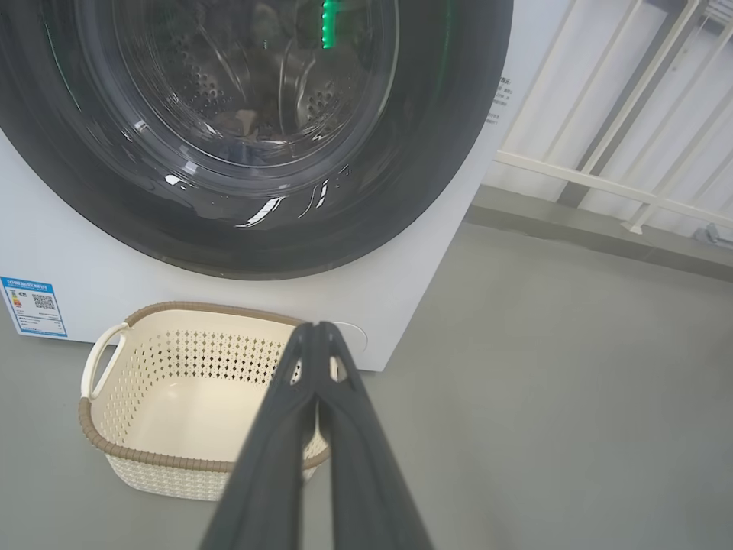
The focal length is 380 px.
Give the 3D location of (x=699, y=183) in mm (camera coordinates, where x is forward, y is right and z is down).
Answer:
(1514, 1269, -350)

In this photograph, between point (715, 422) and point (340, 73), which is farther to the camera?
point (715, 422)

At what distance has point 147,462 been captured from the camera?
1.104 feet

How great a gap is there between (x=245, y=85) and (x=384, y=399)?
1.641ft

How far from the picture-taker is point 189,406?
52.2 centimetres

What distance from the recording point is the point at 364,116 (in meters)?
0.376

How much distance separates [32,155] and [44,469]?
0.364 m

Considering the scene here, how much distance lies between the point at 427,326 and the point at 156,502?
56.5 cm

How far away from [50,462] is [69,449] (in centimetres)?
2.3

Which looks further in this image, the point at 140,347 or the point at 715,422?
the point at 715,422

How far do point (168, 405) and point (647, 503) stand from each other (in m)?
0.753

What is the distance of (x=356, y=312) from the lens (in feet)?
1.824

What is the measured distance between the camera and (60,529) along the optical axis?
36.6 cm

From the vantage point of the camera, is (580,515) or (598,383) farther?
(598,383)

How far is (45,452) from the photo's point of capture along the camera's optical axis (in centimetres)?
41.6

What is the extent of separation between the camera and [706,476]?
702mm

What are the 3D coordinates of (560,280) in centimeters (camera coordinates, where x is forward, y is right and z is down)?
(114.5, 55.6, 1.6)

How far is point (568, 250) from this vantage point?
4.432 feet

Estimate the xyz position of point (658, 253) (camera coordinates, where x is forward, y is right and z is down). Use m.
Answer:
(1.460, 1.065, -0.080)

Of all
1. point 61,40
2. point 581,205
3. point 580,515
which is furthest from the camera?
point 581,205

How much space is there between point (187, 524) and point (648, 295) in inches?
54.26

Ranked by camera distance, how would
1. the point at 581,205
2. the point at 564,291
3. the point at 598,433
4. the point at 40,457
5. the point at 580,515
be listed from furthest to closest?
the point at 581,205 → the point at 564,291 → the point at 598,433 → the point at 580,515 → the point at 40,457

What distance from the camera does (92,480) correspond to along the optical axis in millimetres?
414
